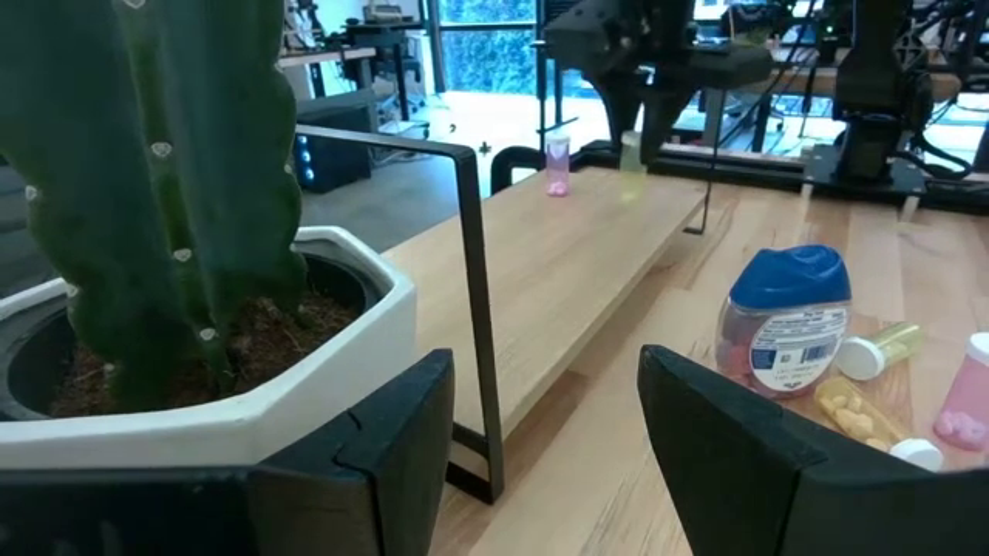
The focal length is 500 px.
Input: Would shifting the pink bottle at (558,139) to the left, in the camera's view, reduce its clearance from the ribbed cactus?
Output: yes
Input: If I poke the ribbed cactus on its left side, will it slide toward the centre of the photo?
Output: yes
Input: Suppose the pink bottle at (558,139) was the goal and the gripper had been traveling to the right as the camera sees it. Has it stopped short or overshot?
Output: stopped short
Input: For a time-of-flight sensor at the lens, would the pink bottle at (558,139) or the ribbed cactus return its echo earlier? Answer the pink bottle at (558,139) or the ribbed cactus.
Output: the ribbed cactus
